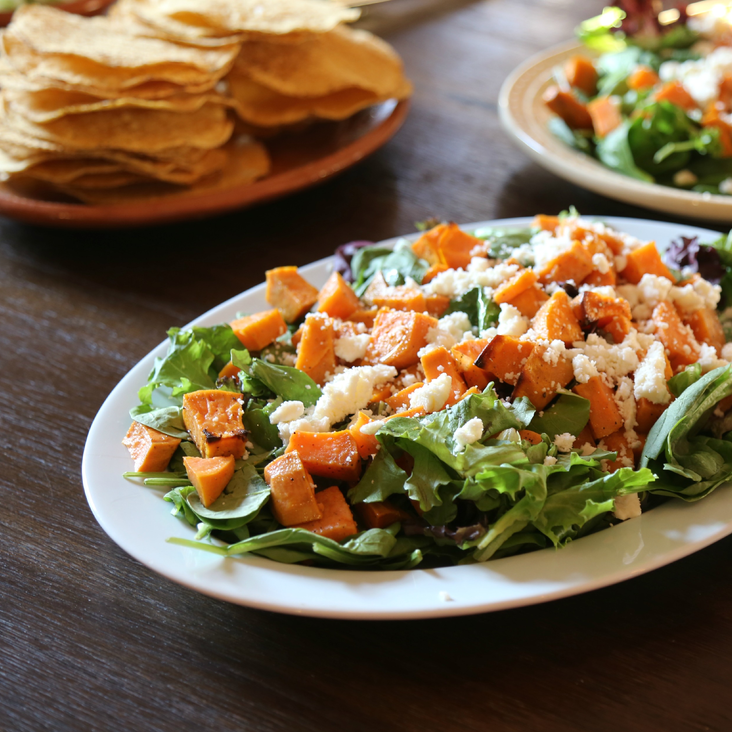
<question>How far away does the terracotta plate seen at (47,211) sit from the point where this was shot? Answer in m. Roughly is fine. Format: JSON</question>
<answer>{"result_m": 0.73}</answer>
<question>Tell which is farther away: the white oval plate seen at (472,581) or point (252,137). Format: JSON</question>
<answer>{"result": "point (252,137)"}</answer>
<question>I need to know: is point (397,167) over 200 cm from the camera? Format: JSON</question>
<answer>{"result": false}</answer>
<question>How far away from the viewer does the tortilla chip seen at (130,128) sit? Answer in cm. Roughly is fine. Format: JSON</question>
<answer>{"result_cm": 74}</answer>
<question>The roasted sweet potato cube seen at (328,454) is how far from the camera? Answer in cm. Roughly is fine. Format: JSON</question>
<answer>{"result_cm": 49}</answer>
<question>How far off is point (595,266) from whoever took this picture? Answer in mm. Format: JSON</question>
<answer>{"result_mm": 574}</answer>
